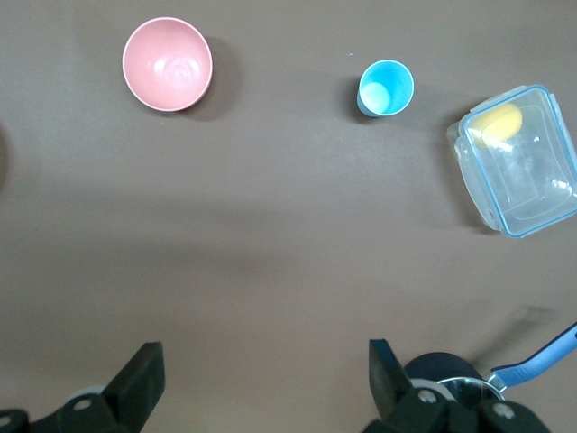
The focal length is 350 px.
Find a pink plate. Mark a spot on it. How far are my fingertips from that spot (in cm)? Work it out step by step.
Where the fingertips would meet: pixel (267, 345), depth ≈ 16.4 cm
Pink plate: pixel (167, 59), depth ≈ 55.3 cm
Forward = object depth − fingertip depth = 55.3 − 16.4 = 38.9 cm
Right of the fingertips ≈ -18.6 cm
Down from the fingertips ≈ -31.3 cm
Total distance = √(forward² + right² + down²) = √(38.9² + (-18.6)² + (-31.3)²) = 53.3 cm
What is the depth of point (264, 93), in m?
0.570
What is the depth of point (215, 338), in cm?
62.7
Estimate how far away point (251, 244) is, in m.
0.603
